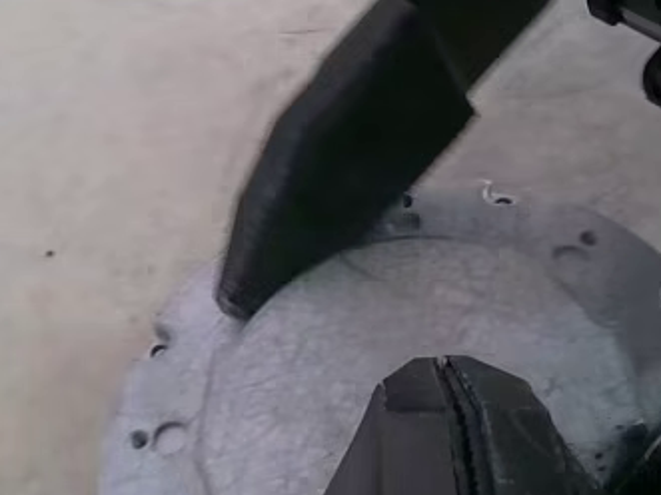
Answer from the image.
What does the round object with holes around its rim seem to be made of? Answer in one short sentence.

It seems to be made of grey metal.

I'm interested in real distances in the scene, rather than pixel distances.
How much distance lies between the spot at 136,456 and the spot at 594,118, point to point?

My estimate is 0.133 m.

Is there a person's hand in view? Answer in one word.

No

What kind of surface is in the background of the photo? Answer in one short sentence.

It is a pale beige surface with a few small dark marks.

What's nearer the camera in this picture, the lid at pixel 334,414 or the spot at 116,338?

The lid at pixel 334,414 is nearer the lens.

